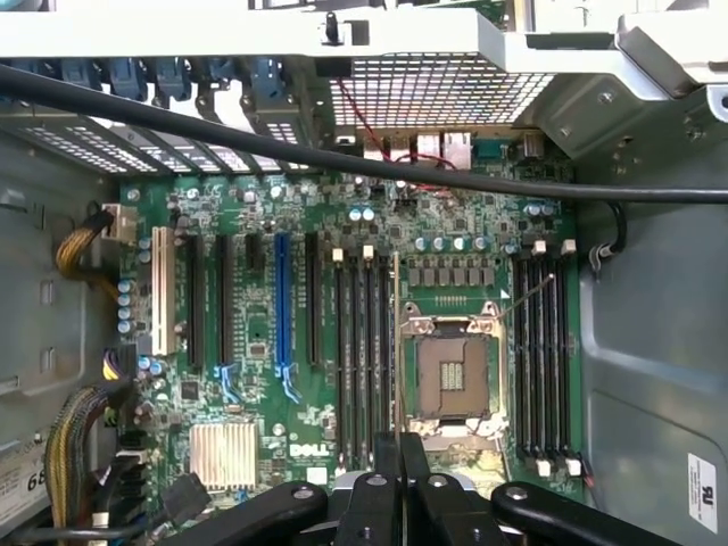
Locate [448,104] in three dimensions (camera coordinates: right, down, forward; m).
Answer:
(0.048, -0.098, 0.250)

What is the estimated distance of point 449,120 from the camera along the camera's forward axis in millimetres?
274

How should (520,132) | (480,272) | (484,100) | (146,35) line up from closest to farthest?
(146,35), (484,100), (520,132), (480,272)

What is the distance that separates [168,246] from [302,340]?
11.1 cm

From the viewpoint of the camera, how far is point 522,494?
0.093m

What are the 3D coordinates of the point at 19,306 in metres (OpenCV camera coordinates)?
(-0.178, 0.015, 0.230)

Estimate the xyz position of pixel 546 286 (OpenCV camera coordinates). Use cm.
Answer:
(12.7, 0.5, 31.0)

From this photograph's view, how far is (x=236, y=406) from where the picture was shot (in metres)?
0.308

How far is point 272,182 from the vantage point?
316 millimetres

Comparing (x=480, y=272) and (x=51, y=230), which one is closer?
(x=51, y=230)

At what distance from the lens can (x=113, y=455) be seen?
1.009 feet

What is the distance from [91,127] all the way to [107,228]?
0.083 metres

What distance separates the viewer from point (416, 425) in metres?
0.306

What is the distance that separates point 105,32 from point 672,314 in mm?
278

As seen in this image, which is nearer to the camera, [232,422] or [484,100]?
[484,100]

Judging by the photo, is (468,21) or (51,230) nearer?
(468,21)

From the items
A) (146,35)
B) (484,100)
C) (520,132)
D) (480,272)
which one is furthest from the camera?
(480,272)

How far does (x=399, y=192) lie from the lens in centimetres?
31.3

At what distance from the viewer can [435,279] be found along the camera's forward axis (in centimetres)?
31.3

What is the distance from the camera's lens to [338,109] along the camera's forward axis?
25.4 cm

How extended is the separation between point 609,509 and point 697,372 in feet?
0.423

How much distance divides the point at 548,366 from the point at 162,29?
294 mm

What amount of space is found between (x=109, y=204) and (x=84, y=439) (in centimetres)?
14.6
